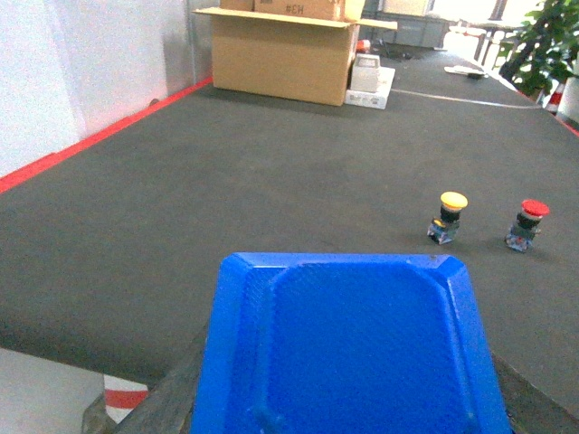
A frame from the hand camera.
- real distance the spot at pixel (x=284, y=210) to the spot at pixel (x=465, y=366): 57.9 cm
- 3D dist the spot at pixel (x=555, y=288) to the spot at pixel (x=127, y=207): 67.4 cm
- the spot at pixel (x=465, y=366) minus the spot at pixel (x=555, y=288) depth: -45.0 cm
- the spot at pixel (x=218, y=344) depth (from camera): 6.5 cm
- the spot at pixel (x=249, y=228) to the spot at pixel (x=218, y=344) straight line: 52.6 cm
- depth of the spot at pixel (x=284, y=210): 64.0 cm
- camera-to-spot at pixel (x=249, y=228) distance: 58.6 cm
